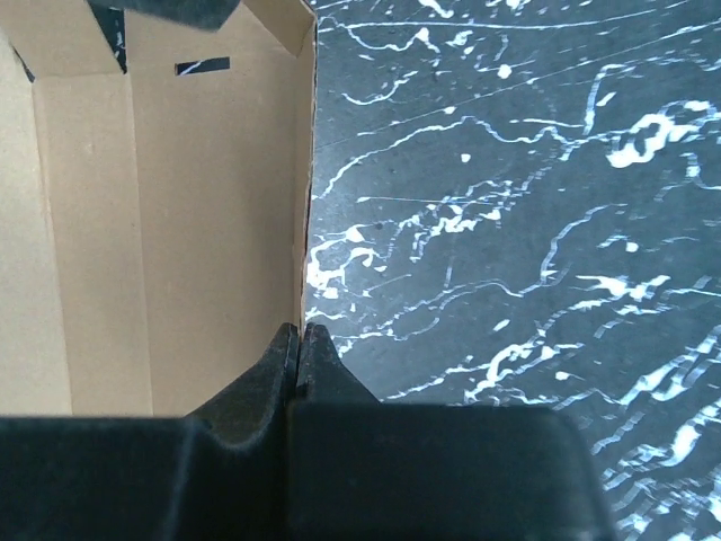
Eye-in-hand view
Operator: What's the depth to the spot at pixel column 154, row 241? (in millimetres)
Robot: The spot at pixel column 154, row 241 sits about 237 millimetres away.
Operator: How far apart are the spot at pixel column 389, row 293 and the spot at pixel column 587, row 73 in real space, point to point? (in millimetres)
Robot: Roughly 163 millimetres.
Operator: Work out how far the spot at pixel column 127, row 344 is from the camera's viewpoint. (in millimetres)
Robot: Looks like 245 millimetres.
Operator: 700 millimetres — is the spot at pixel column 460, row 292 closer than that to the camera?
Robot: yes
Operator: Tell me the distance from the camera to the spot at pixel column 306, row 258. (in millimetres)
Robot: Estimated at 260 millimetres.
Operator: Depth estimate for the spot at pixel column 536, row 171, please. (in millimetres)
Robot: Somewhere near 282 millimetres.
